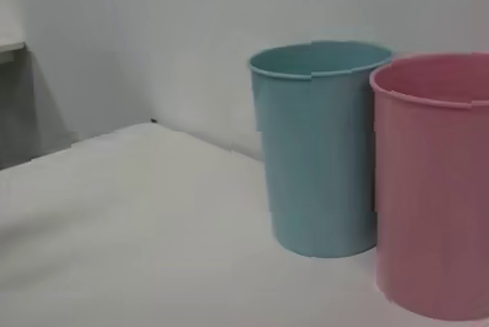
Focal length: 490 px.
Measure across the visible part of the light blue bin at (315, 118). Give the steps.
True span ≈ 26.4 cm
Opposite edges: (320, 41), (320, 256)
Span in pixels = 256 − 41 = 215 px
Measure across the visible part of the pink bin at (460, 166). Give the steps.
True span ≈ 26.3 cm
Opposite edges: (467, 54), (467, 318)
Span in pixels = 318 − 54 = 264 px
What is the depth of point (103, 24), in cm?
109.9
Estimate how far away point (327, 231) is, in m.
0.568
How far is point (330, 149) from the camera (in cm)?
51.3
